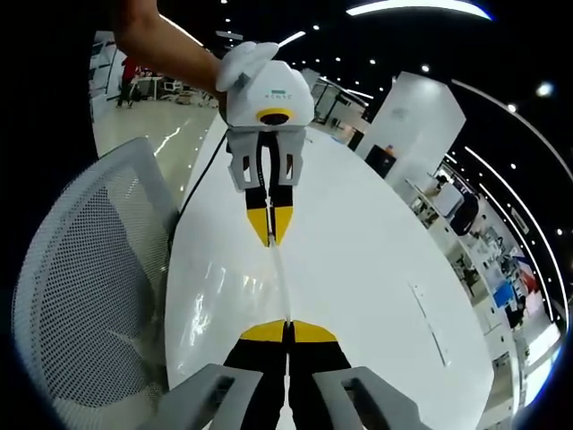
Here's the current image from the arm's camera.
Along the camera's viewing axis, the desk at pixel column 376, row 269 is 441mm out.
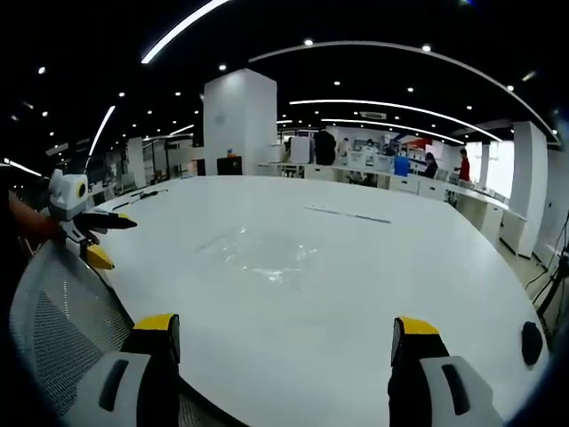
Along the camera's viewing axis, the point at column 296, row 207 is 659mm out.
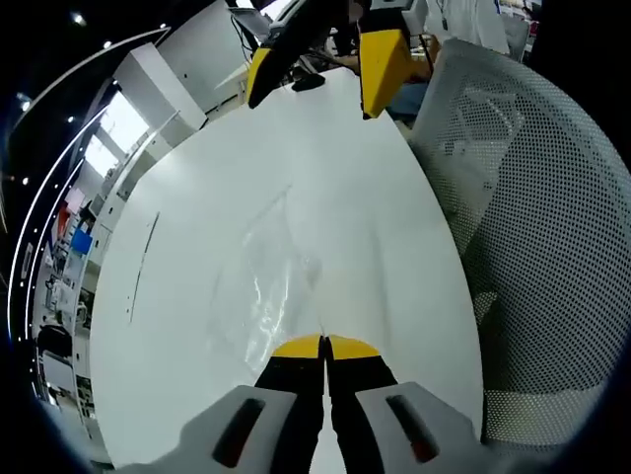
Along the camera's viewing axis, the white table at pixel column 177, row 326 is 242mm out.
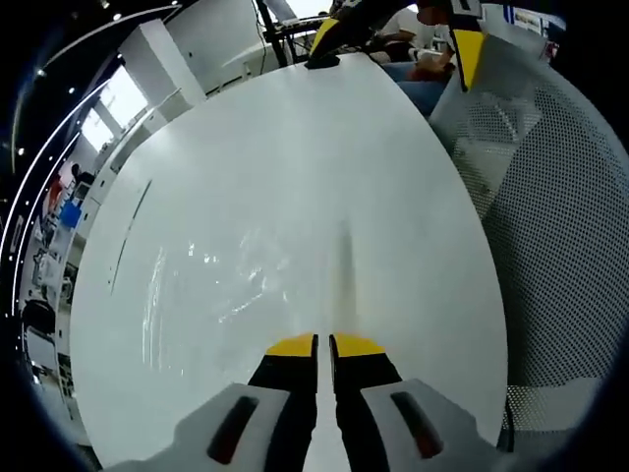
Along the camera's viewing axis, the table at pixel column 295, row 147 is 267mm out.
